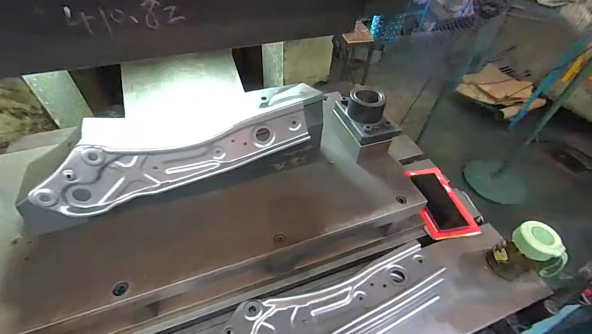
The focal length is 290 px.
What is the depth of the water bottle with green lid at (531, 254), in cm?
54.4
